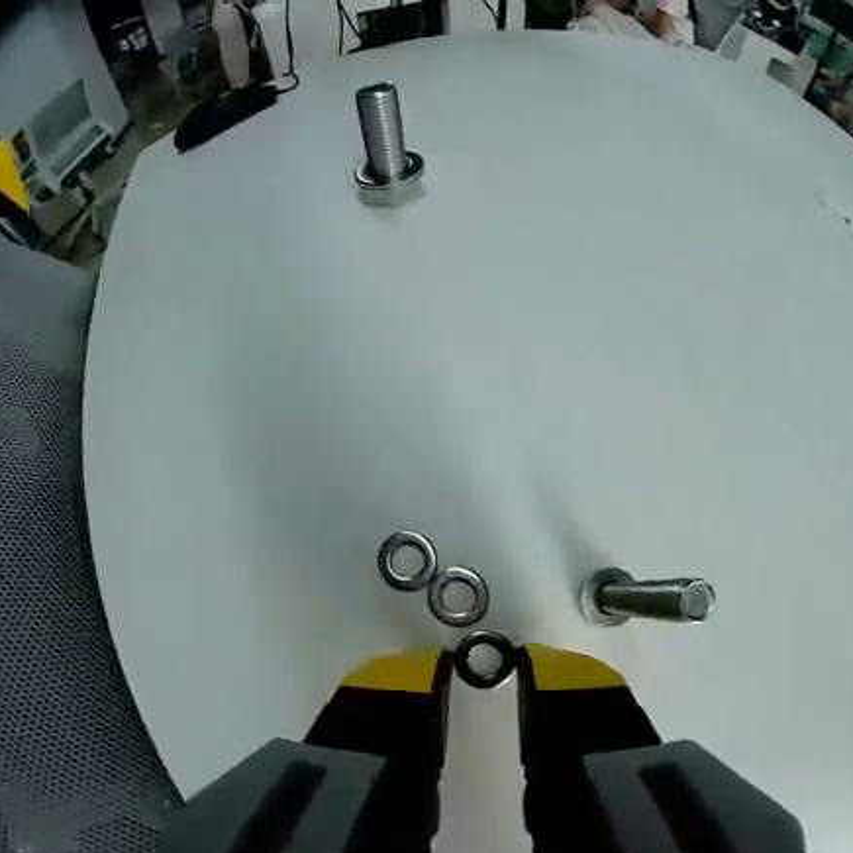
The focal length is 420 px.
1. Set the gripper width for the small metal washer at (404, 540): how wide is it, in centimeters? Round it. Leave out the unit.
2
2. What's the camera's distance to the small metal washer at (404, 540), in centimeters? Round it. Leave out the unit.
13
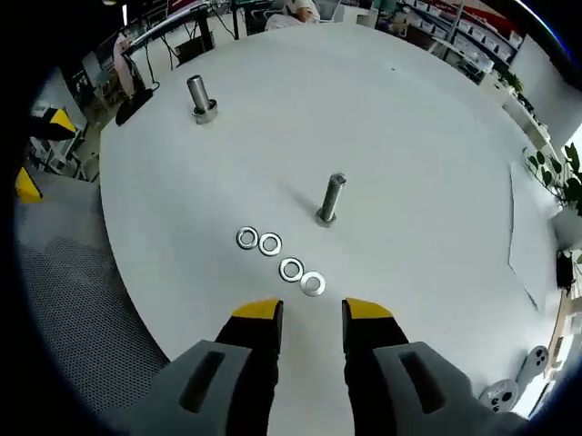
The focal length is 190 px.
3. Set the gripper width for the washer at (312, 292): how wide is it, in centimeters? Round it. Leave out the unit.
2
4. What's the camera's distance to the washer at (312, 292), in centimeters? Round it. Leave out the unit.
14
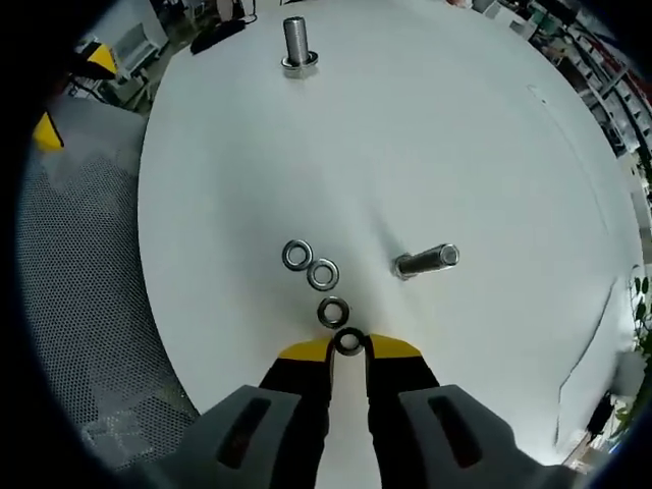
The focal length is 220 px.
5. What's the camera's distance to the small metal washer at (322, 262), in centimeters? Round it. Leave out the unit.
13
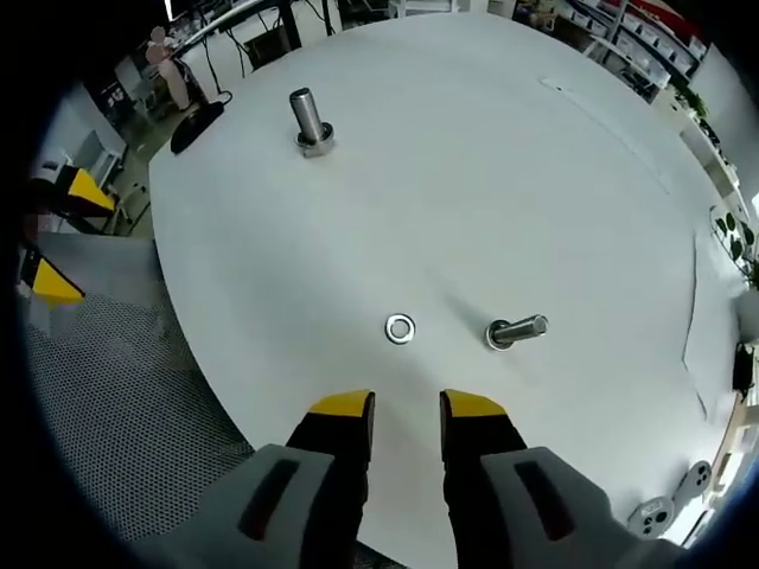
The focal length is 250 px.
6. What's the camera's distance to the small steel washer at (394, 319), in centimeters? Round it. Leave out the unit.
16
